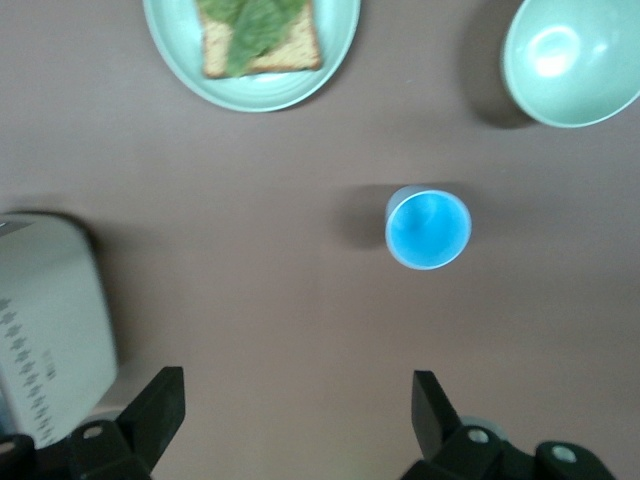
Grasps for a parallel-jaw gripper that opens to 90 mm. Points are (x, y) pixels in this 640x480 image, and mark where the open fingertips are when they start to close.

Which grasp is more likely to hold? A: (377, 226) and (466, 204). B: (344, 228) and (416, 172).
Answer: A

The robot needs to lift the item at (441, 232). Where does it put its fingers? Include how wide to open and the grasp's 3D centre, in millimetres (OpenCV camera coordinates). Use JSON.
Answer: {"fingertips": [[387, 250], [462, 197]], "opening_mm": 90, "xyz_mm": [101, -20, 389]}

